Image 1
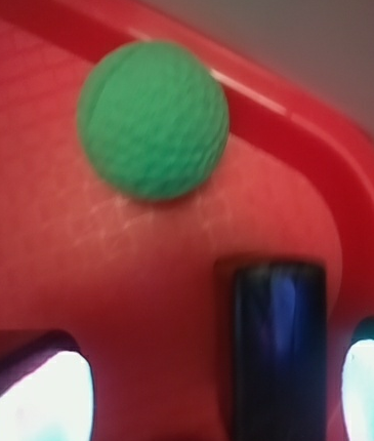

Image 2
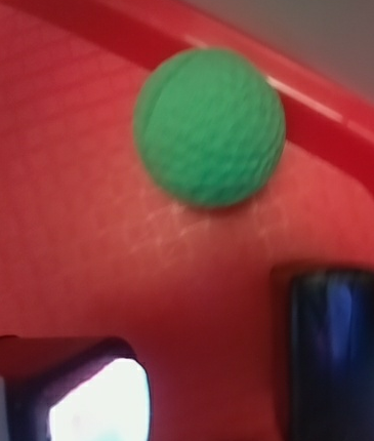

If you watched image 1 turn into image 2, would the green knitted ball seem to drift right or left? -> right
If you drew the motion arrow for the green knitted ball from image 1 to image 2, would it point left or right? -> right
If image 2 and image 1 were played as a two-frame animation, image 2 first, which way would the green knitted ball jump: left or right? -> left
